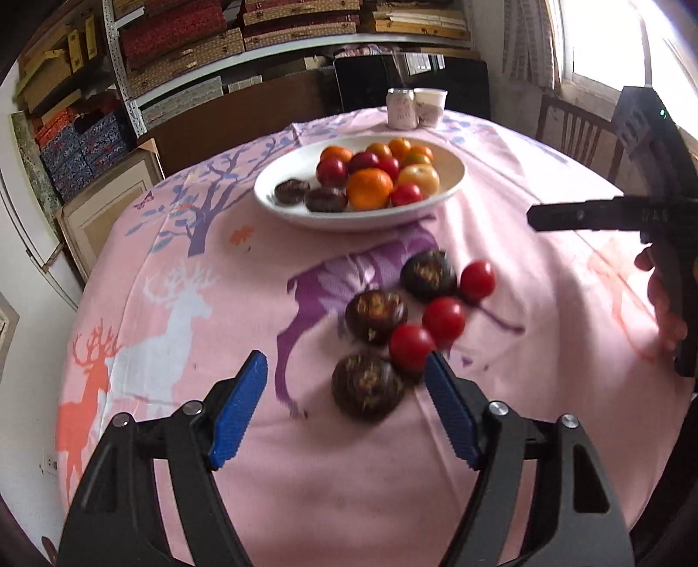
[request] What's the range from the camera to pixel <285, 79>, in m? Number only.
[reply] 0.914
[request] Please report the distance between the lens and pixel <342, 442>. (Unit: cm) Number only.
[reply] 13.6
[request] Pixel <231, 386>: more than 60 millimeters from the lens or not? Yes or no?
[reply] Yes.
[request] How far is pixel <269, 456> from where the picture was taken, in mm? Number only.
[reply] 132
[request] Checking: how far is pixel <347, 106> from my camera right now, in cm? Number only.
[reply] 102.5
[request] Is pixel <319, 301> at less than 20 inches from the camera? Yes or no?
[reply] Yes.
